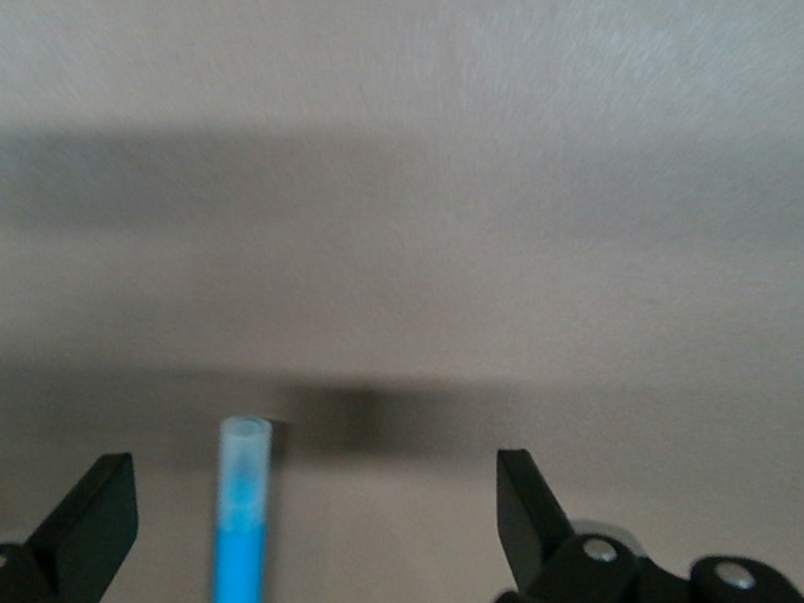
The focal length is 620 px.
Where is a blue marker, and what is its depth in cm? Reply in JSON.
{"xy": [246, 435], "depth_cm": 19.6}
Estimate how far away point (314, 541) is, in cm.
20.7
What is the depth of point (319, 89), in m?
0.176
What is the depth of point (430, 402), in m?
0.195
